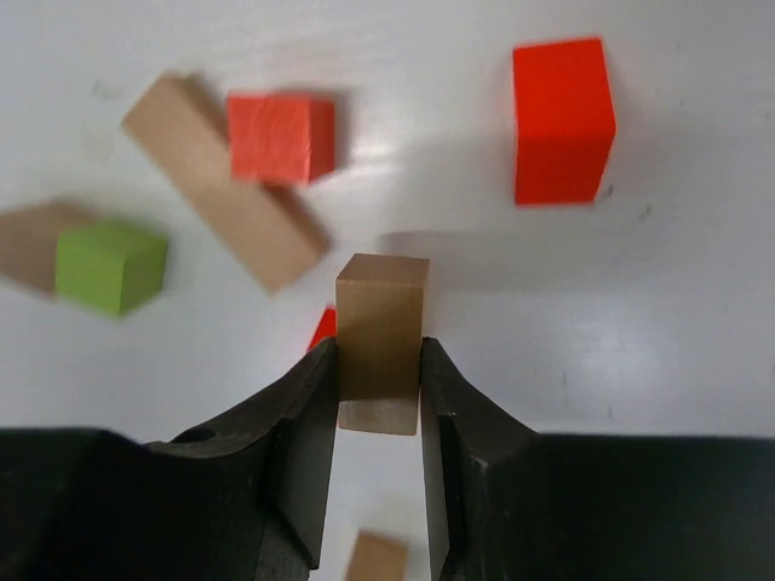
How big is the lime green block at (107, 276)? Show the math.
Real span ≈ 3.5 cm
Edges: (102, 311), (116, 220)
Apparent span = √((116 − 102)² + (311 − 220)²) = 92 px
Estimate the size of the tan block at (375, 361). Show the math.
Real span ≈ 5.4 cm
Edges: (370, 430), (384, 255)
Apparent span = √((384 − 370)² + (430 − 255)²) = 176 px
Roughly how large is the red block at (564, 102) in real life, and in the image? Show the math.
Real span ≈ 4.6 cm
Edges: (564, 43), (565, 204)
Apparent span = √((565 − 564)² + (204 − 43)²) = 161 px
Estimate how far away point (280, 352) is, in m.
0.190
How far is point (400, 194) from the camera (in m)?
0.160
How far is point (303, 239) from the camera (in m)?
0.158
